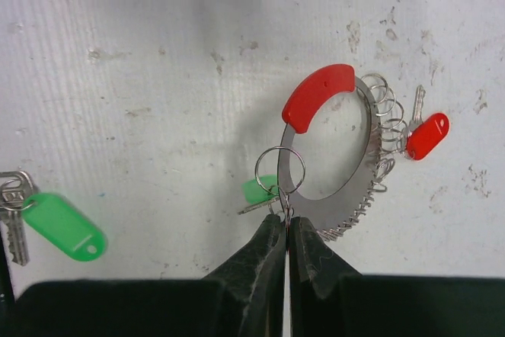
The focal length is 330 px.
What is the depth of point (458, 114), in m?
0.28
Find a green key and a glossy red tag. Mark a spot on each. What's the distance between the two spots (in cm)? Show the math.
Green key: at (52, 216), depth ≈ 18.4 cm
Glossy red tag: at (431, 133), depth ≈ 26.8 cm
Gap across the image ≈ 25.5 cm
Depth gap = 26.8 − 18.4 = 8.4 cm
Distance = √(gap across the image² + depth gap²) = √(25.5² + 8.4²) = 26.8 cm
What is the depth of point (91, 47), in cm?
18.4
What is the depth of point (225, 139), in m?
0.21
